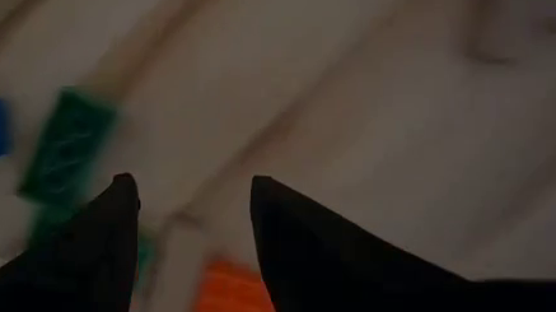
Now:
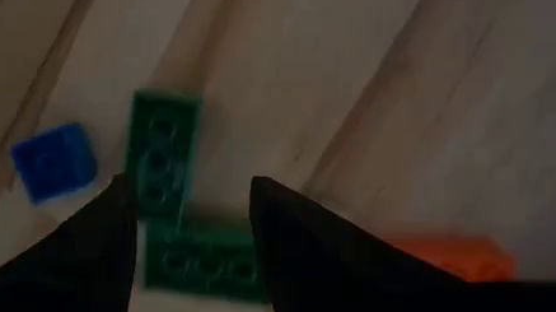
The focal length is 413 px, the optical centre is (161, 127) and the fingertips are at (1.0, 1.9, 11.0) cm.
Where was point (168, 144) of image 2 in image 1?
[80, 141]
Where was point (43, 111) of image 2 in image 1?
out of view
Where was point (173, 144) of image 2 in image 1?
[86, 143]
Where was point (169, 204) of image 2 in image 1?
[65, 192]
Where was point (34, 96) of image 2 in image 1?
out of view
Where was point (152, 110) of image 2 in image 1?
[73, 108]
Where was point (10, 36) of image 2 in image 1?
out of view
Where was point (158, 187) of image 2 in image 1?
[59, 175]
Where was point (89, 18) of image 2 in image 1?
[40, 12]
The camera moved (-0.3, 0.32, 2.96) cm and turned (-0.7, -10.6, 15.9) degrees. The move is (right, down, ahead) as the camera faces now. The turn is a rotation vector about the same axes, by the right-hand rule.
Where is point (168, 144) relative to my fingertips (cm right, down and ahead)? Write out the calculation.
Match in image 1: (80, 141)
Lens distortion: small
Corrected for the turn = (80, 141) rotated by (0.7, 10.6, -15.9) degrees = (163, 147)
Parallax in x = 163 − 168 = -5 px, too small to triangulate
Depth by eye ≈ 19.1 cm
Right of the camera = (x − centre x) × depth / focal length = (168 − 161) × 19.1 / 413 = 0.3 cm
Down from the camera = (y − centre y) × depth / focal length = (144 − 127) × 19.1 / 413 = 0.8 cm
From the fingertips = (right, down, depth) − fingertips = (0.3, 0.8, 19.1) − (1.0, 1.9, 11.0) = (-0.7, -1.1, 8.1) cm
Between the fingers? no
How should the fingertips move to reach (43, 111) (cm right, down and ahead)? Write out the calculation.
Match in image 1: out of view, so can't triangulate
Depth by eye ≈ 22.2 cm
Right of the camera = (x − centre x) × depth / focal length = (43 − 161) × 22.2 / 413 = -6.3 cm
Down from the camera = (y − centre y) × depth / focal length = (111 − 127) × 22.2 / 413 = -0.9 cm
From the fingertips = (right, down, depth) − fingertips = (-6.3, -0.9, 22.2) − (1.0, 1.9, 11.0) = (-7.3, -2.8, 11.2) cm
Between the fingers? no
